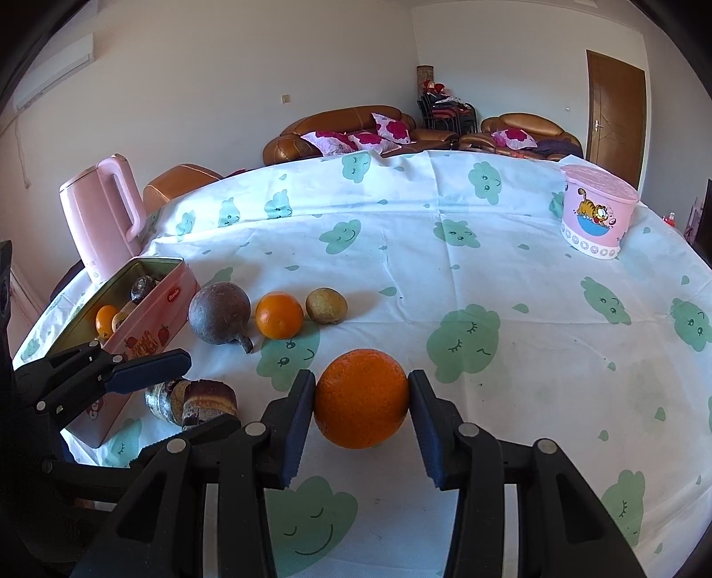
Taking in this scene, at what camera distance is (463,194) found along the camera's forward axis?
30.6 cm

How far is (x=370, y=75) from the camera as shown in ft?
8.276

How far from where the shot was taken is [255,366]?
0.177m

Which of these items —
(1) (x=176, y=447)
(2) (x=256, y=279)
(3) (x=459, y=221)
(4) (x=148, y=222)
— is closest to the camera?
(1) (x=176, y=447)

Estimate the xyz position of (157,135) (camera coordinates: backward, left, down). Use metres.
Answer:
(-1.391, 1.597, -1.355)

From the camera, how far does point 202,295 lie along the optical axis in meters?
0.173

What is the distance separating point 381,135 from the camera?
7.958 ft

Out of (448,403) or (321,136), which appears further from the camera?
(321,136)

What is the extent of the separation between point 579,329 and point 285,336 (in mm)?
219

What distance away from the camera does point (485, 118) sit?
290.2 centimetres

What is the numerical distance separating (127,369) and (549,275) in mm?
321

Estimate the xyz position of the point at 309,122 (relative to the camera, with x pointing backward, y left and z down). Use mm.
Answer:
(-2160, 479, -1771)

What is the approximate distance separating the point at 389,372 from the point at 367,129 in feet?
10.003

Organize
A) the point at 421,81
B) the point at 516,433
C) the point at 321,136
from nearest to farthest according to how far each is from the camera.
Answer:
the point at 516,433
the point at 321,136
the point at 421,81

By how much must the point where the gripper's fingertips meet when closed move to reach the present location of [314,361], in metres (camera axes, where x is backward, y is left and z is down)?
(-0.046, 0.030, -0.001)

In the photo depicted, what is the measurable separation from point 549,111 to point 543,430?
13.429 feet

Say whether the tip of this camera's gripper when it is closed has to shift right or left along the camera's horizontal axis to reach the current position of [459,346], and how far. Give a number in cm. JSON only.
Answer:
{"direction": "right", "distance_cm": 6.3}

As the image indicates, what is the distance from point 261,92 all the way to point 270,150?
2.109 ft

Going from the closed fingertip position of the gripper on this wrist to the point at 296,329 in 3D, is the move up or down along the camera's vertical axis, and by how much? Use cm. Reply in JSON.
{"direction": "up", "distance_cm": 2.1}

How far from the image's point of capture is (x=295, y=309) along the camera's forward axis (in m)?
0.182

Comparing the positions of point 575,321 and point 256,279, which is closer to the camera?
point 575,321

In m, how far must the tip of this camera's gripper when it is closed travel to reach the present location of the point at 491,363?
0.084

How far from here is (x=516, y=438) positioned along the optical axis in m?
0.115

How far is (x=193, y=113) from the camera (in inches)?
59.77

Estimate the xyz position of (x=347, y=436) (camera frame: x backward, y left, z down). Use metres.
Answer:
(-0.102, 0.005, 0.053)

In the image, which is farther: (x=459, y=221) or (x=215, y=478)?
(x=459, y=221)

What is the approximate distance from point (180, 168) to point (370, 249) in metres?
1.330
